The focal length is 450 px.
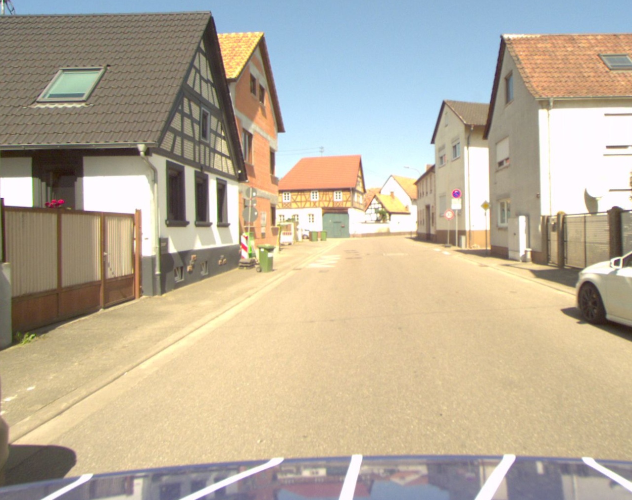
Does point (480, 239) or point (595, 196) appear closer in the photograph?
point (595, 196)

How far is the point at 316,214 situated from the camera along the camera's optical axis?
193 ft

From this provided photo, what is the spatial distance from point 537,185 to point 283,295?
34.1 feet

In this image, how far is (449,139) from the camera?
3087 centimetres

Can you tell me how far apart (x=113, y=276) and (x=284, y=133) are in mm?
17940

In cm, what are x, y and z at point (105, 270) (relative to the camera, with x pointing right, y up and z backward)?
(-392, -37, -898)

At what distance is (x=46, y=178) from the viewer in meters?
10.6

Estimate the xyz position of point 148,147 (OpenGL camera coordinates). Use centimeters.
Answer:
(-339, 211, -958)

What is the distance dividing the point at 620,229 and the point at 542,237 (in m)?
4.88

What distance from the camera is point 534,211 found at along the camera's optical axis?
1586 centimetres

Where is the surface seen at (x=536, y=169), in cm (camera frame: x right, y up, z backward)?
(806, 293, -1557)

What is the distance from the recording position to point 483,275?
1362 cm

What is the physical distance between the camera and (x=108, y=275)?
30.0 ft

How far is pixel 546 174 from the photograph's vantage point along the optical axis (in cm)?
1508

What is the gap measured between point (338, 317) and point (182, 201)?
5.87 meters

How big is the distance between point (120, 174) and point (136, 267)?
205 cm

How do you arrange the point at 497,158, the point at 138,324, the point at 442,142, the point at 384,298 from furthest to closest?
the point at 442,142 > the point at 497,158 > the point at 384,298 > the point at 138,324

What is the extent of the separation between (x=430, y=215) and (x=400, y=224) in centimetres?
2333

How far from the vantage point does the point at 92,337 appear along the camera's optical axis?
7485mm

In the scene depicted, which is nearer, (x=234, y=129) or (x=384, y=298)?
(x=384, y=298)

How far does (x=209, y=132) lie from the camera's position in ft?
45.3

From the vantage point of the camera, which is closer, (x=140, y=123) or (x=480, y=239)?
(x=140, y=123)

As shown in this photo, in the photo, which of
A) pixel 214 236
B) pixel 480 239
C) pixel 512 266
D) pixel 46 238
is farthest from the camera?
pixel 480 239
